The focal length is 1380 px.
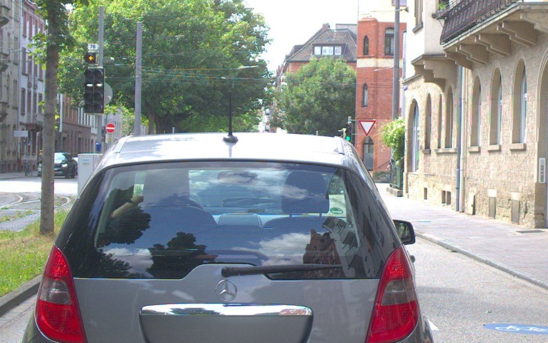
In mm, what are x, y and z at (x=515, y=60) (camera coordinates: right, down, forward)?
(5838, -2672, 33366)

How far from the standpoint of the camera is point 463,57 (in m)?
38.1

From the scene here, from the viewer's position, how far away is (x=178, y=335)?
545 cm

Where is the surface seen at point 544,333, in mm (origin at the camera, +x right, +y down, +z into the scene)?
(2401, 1434, 12259)

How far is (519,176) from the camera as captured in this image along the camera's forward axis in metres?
32.7

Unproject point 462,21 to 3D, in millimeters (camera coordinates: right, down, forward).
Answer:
(5022, -3956, 36712)

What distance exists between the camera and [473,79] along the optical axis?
3949 centimetres

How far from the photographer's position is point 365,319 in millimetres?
5490

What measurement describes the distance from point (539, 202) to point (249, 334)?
997 inches

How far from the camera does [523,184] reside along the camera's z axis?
105 ft

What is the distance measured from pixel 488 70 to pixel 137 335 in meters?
32.6

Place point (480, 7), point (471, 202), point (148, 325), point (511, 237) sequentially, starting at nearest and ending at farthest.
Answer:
1. point (148, 325)
2. point (511, 237)
3. point (480, 7)
4. point (471, 202)

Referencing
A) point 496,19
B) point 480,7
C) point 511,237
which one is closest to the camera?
point 511,237

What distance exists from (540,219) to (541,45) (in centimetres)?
377

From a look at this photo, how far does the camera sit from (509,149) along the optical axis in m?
33.9

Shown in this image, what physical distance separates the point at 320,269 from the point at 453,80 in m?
38.4

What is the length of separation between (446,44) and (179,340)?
118 feet

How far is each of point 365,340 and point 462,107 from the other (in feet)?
125

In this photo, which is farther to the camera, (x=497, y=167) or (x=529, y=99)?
(x=497, y=167)

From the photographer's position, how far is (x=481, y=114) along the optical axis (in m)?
38.6

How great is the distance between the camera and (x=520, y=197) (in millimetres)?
32349

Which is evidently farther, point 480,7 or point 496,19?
point 480,7
